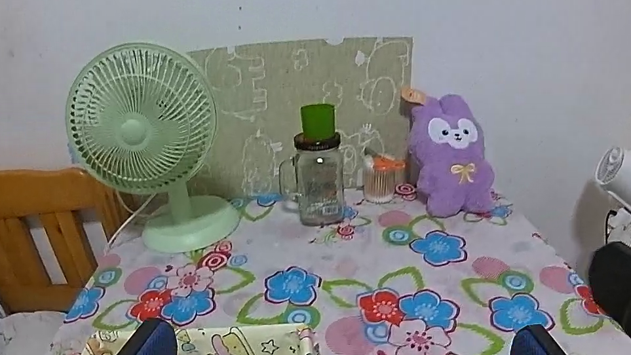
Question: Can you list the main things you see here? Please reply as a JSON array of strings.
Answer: ["green fan", "glass jar mug", "green cap-like object", "container of cotton swabs", "purple plush toy", "floral tablecloth", "wooden chair"]

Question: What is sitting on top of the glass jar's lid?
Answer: A green, cup-shaped object is sitting on top of the jar's lid.

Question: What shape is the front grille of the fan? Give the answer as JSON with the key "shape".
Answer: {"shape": "round"}

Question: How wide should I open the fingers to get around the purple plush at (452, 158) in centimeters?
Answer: 14.0 centimetres

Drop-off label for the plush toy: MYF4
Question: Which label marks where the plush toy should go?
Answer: The plush toy should go to the spot labelled MYF4.

